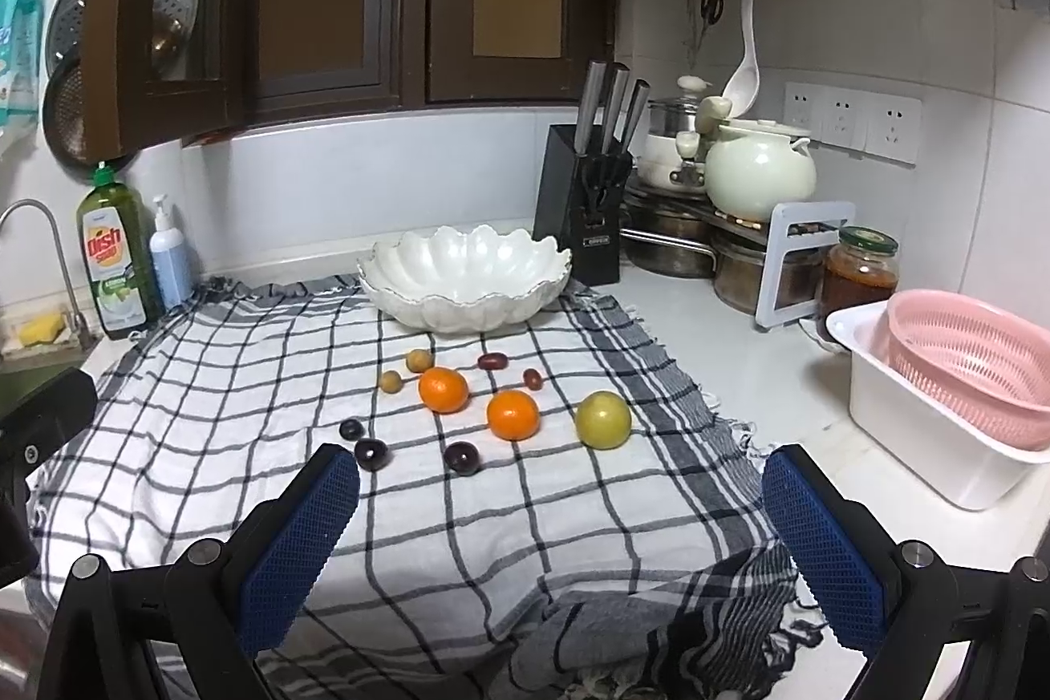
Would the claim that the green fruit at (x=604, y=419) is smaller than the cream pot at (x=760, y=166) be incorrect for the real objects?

no

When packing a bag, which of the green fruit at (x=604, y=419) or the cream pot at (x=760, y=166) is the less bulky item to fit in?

the green fruit

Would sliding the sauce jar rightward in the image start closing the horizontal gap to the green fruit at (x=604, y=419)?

no

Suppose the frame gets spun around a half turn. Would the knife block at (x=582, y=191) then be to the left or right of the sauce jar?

right

